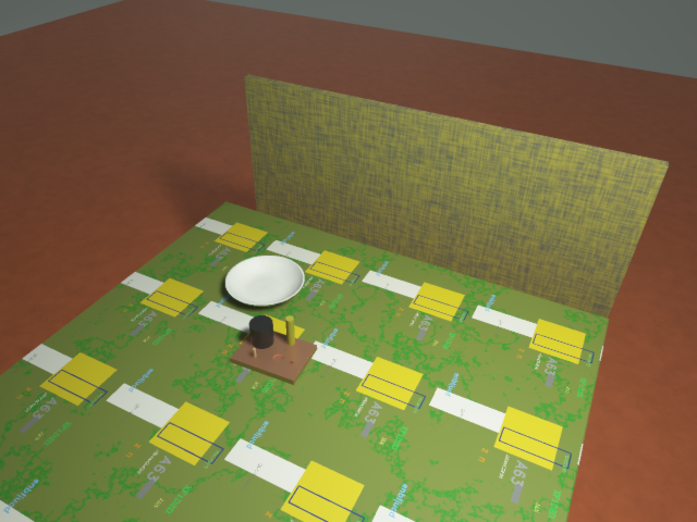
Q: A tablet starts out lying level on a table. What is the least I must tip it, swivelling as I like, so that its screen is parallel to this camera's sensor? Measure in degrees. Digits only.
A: 52
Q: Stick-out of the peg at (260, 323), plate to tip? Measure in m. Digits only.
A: 0.04
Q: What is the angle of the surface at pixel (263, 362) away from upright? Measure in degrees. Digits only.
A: 89
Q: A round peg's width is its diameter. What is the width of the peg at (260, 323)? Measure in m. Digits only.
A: 0.04
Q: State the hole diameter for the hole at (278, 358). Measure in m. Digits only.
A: 0.02
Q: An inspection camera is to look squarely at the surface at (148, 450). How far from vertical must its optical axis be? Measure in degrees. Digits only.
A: 0
